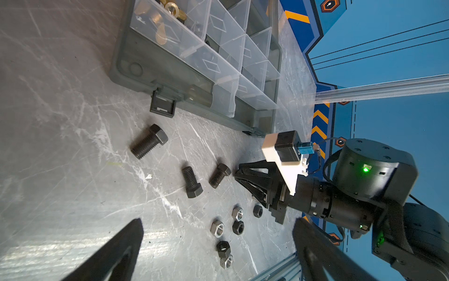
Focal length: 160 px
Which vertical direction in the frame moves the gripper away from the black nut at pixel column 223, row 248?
up
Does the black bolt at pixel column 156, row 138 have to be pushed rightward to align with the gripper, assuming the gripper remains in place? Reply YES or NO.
YES.
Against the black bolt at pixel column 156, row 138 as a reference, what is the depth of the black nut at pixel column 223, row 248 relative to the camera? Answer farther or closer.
farther
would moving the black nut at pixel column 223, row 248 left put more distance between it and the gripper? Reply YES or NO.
NO.
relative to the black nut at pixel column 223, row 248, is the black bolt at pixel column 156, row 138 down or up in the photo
up
